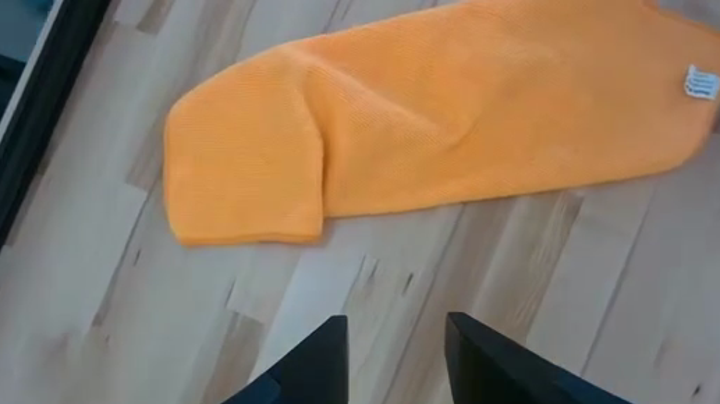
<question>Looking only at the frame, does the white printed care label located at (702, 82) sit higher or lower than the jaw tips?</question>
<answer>The white printed care label located at (702, 82) is higher in the frame.</answer>
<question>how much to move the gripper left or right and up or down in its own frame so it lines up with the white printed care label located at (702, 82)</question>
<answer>The in-plane displacement from the gripper axis to the white printed care label located at (702, 82) amounts to 24.2 cm to the right and 6.3 cm up.</answer>
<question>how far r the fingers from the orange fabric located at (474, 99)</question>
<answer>Right now, the orange fabric located at (474, 99) is 27.4 cm from the gripper tips.</answer>
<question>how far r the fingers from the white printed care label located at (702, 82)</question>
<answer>Right now, the white printed care label located at (702, 82) is 35.4 cm from the gripper tips.</answer>
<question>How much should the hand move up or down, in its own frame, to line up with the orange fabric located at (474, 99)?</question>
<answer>For the arm to point straight at the orange fabric located at (474, 99), its up/down shift in gripper coordinates is 5.0 cm up.</answer>
